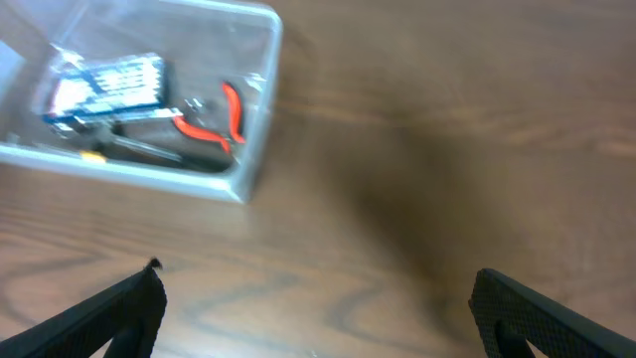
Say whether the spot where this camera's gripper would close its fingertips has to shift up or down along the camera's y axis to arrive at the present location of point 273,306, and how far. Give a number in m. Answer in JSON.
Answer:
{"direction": "down", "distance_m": 0.089}

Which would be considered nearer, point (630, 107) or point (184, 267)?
point (184, 267)

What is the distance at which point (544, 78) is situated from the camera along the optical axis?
1.351 feet

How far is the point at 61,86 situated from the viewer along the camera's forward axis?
36.9cm

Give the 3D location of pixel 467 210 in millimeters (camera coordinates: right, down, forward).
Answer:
(165, 35, 347)

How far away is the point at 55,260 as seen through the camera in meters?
0.315

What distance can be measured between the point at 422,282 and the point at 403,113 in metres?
0.193

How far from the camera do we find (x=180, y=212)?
33.6 cm

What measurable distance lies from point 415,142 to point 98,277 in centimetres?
36.1

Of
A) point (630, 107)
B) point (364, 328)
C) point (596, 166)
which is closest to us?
point (364, 328)

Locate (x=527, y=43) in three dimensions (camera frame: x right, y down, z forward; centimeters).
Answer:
(28.6, -18.1, 43.1)

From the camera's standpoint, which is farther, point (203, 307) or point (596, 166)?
point (596, 166)

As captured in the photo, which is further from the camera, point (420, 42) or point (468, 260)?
point (420, 42)

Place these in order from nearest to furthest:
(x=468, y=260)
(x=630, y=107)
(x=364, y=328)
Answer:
(x=364, y=328)
(x=468, y=260)
(x=630, y=107)

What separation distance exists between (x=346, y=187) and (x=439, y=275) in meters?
0.130

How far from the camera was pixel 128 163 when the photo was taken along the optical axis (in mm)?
350

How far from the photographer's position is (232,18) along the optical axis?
0.341 metres

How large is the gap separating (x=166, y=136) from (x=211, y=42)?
0.142 m

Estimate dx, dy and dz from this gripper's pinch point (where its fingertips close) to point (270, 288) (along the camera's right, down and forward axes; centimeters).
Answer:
(-4.3, 7.3, 21.8)

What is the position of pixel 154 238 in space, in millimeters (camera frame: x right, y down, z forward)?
(-163, 62, 326)

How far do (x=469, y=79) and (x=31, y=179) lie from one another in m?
0.522

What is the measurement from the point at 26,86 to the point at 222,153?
0.850ft

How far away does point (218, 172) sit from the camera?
34.7 cm

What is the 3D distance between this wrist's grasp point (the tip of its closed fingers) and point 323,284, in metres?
0.232

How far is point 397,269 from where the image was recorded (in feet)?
1.059

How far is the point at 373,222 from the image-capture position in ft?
1.114

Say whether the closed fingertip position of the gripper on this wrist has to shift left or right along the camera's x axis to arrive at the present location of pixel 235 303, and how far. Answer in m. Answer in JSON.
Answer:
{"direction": "left", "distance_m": 0.076}
